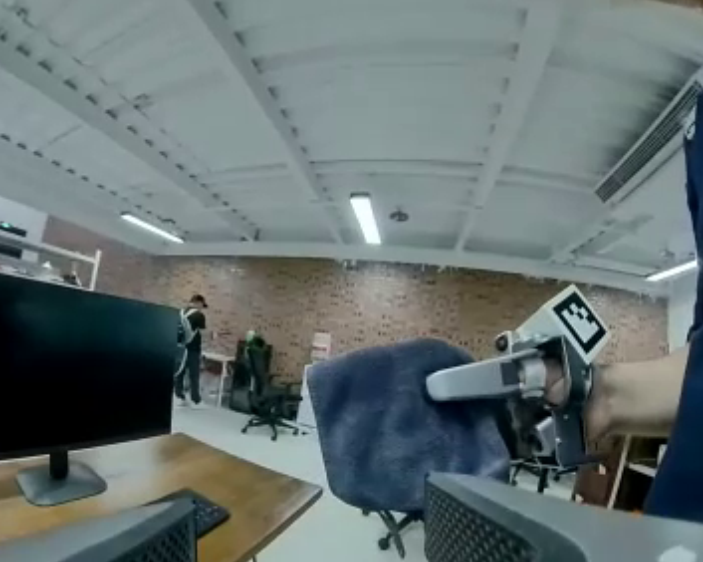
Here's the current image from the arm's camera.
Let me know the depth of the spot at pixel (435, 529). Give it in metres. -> 0.073 metres
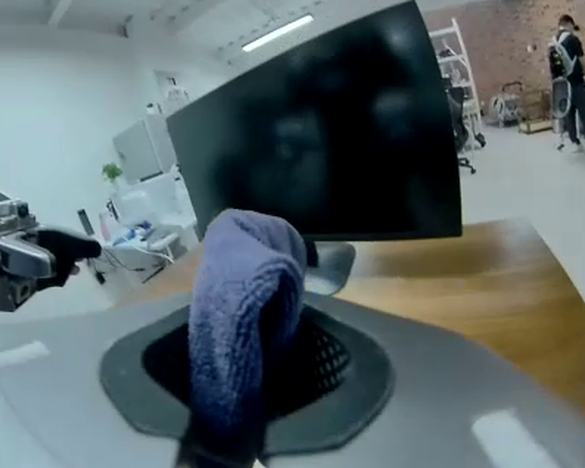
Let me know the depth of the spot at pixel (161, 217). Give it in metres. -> 1.058 metres
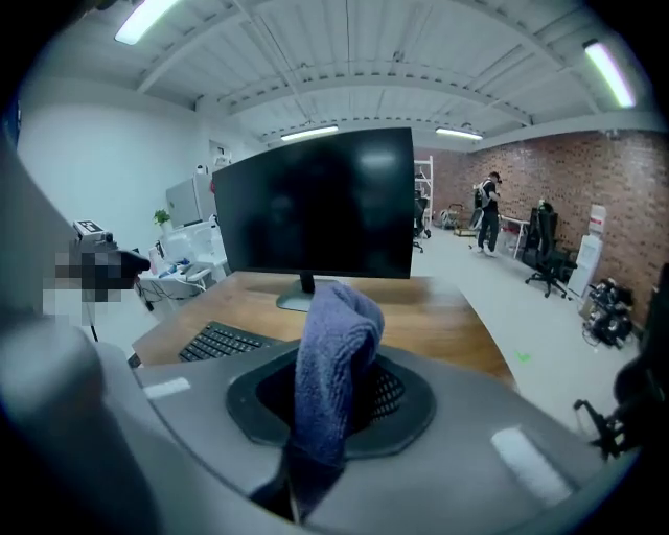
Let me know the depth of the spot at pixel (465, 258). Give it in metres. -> 2.349 metres
